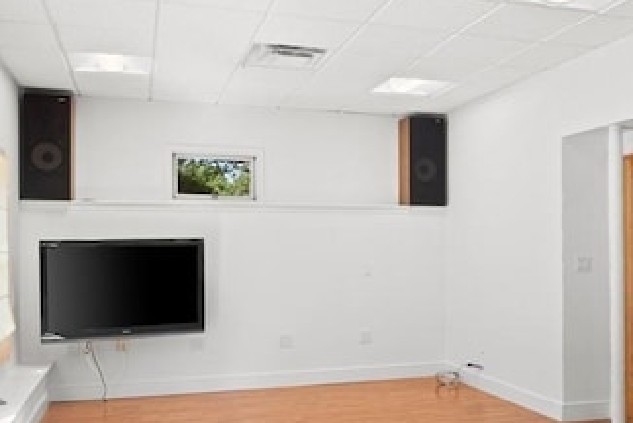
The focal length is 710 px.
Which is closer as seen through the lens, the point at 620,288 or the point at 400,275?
the point at 620,288

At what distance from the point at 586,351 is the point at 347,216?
2.83m

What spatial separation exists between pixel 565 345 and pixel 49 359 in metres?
4.48

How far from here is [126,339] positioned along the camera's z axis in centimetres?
674

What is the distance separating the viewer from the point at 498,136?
6.48 metres

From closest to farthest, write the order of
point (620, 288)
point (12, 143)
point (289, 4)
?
point (289, 4) < point (620, 288) < point (12, 143)

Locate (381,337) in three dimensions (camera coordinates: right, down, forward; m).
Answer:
(0.69, 1.33, 7.40)

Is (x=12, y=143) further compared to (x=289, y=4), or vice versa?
(x=12, y=143)

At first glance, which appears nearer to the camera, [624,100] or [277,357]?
[624,100]

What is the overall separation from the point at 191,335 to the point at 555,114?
12.8 ft

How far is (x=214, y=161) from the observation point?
288 inches

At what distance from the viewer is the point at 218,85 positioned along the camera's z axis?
633 centimetres

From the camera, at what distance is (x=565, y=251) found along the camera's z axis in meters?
5.44

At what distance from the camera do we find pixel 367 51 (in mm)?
5229

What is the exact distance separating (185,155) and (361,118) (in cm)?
187

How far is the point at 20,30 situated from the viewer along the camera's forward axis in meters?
4.86

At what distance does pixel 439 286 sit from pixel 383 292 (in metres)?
0.65

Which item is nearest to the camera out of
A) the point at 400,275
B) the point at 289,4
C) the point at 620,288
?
the point at 289,4

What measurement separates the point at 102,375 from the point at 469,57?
4290mm

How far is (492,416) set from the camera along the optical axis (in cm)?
565

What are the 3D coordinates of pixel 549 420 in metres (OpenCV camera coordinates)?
(1.85, 1.66, 5.48)

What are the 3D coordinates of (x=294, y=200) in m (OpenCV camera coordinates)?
(-0.21, -0.10, 7.38)

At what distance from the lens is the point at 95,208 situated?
676cm
